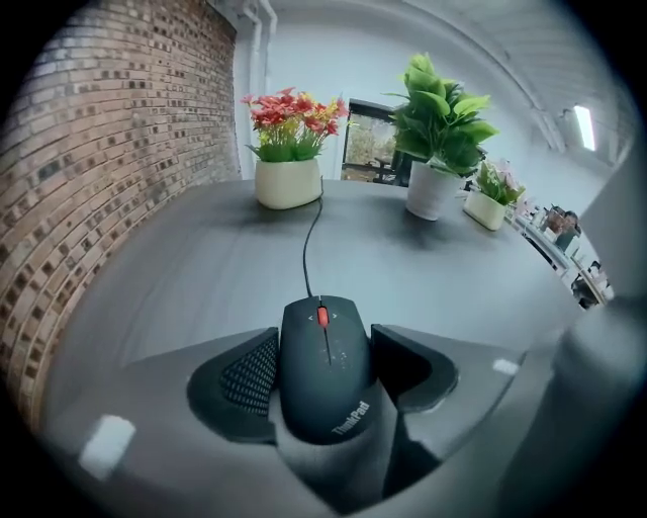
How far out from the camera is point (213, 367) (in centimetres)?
4.1

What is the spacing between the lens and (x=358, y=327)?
0.291 feet

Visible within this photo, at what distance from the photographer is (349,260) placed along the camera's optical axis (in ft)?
0.596

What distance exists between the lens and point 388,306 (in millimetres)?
134

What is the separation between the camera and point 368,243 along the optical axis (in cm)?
20.9

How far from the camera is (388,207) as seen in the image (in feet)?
1.011

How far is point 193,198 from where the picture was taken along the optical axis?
0.311 metres

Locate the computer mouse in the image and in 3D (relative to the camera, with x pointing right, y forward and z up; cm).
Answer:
(325, 373), at (0.0, 6.7, -6.1)

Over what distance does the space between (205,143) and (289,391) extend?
5.941 ft

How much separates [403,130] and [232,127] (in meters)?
2.118

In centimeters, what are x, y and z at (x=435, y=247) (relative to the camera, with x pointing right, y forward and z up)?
(17.2, 20.7, 1.3)

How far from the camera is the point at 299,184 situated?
245 mm

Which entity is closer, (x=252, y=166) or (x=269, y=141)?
(x=269, y=141)

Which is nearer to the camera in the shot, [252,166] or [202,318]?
[202,318]

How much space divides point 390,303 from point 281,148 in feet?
0.849

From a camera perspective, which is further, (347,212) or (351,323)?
(347,212)

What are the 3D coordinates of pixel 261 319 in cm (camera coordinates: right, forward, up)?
(-5.4, 12.0, -5.5)

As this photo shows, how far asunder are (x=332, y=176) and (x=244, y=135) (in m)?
1.281
